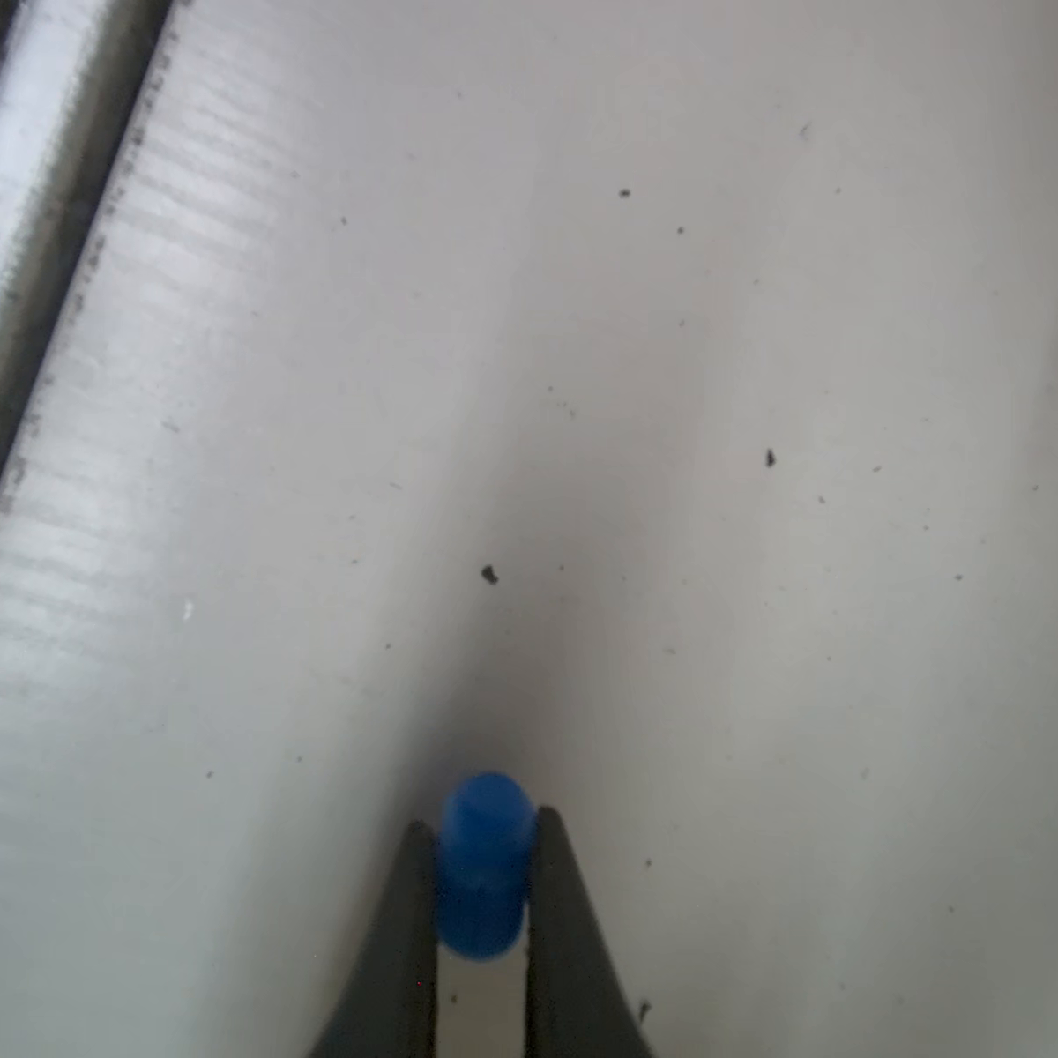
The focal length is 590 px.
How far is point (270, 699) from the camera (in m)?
0.095
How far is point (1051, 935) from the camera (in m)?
0.150
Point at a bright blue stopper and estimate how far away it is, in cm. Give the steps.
Pixel: (488, 821)
Opposite edges: (437, 860), (527, 871)
Apparent size = sqrt((527 - 437)^2 + (871 - 860)^2) = 91 px
Actual size ≈ 1.2 cm
Depth = focal length * actual size / apparent size = 590 * 1.2 / 91 = 7.8 cm
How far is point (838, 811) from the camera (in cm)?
12.8
